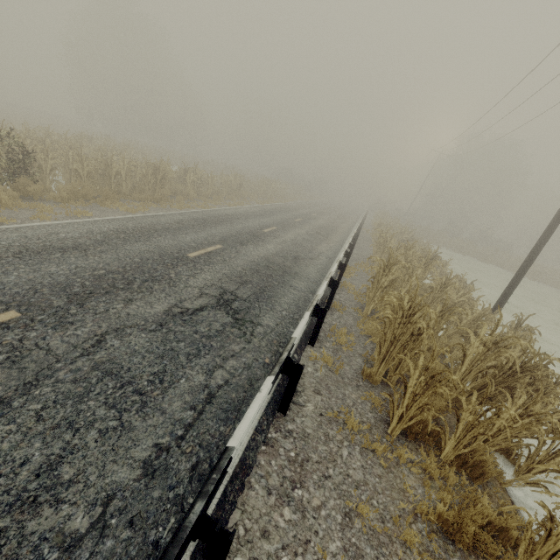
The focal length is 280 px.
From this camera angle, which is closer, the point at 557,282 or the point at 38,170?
the point at 38,170

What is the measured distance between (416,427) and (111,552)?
3849mm

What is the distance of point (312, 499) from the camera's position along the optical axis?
10.1 ft

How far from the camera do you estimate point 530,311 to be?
59.8 feet

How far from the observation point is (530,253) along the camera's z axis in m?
10.2

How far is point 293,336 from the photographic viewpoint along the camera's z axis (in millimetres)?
4164

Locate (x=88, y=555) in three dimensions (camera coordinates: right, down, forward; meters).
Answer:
(-1.42, 2.04, 2.08)

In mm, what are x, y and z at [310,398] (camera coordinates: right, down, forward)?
(476, 1869, 4414)

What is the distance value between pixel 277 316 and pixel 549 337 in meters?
15.5

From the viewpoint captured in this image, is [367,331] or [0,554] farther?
[367,331]

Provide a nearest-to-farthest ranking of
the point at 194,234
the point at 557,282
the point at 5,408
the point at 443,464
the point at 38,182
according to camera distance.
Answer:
the point at 5,408
the point at 443,464
the point at 194,234
the point at 38,182
the point at 557,282

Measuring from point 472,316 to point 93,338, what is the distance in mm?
9229

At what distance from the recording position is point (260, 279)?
7.71 m

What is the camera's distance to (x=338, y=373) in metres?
5.12

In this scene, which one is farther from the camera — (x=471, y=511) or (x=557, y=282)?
(x=557, y=282)

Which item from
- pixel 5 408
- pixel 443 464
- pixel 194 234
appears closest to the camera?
pixel 5 408

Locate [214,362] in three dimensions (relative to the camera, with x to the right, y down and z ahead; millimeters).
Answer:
(-997, 1264, 4281)

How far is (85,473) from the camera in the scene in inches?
99.0

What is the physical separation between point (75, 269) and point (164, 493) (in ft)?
15.4

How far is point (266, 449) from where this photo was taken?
339 centimetres

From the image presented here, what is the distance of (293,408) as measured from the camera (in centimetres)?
413

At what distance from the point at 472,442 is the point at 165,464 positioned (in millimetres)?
4511
